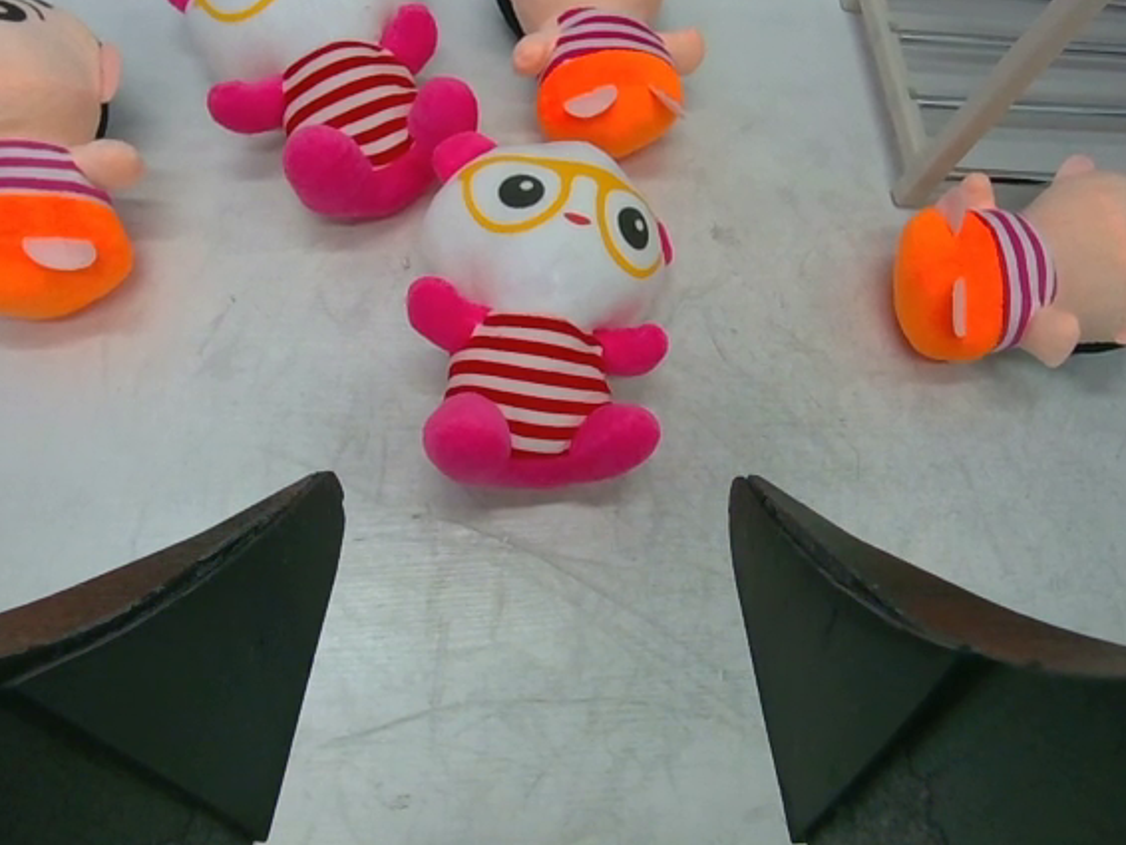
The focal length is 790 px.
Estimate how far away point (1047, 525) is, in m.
0.442
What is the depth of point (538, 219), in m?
0.367
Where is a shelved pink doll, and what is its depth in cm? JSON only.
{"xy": [311, 22], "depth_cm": 41.1}
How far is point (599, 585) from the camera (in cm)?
39.6
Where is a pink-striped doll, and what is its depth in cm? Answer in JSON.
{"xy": [544, 243], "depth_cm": 36.4}
